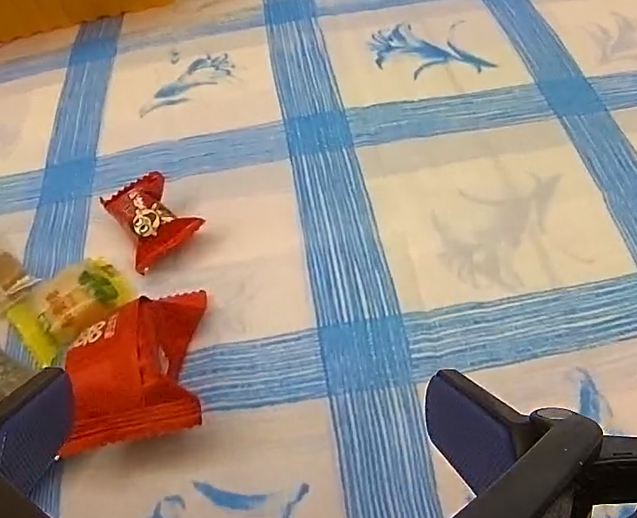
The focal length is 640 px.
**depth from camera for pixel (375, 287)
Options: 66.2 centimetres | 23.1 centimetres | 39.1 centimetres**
23.1 centimetres

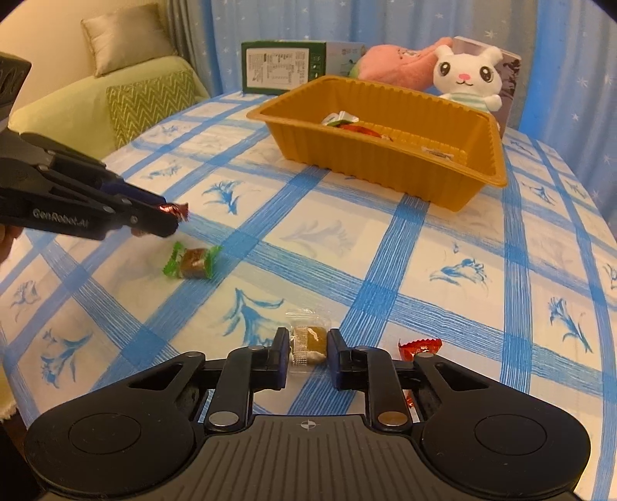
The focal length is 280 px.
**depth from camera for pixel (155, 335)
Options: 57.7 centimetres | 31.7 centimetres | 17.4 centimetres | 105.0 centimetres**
17.4 centimetres

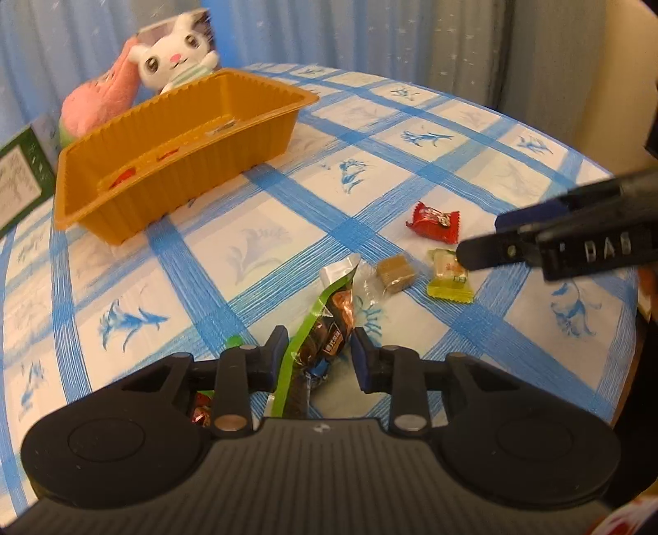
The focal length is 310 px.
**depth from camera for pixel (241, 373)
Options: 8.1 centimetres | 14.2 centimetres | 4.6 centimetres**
8.1 centimetres

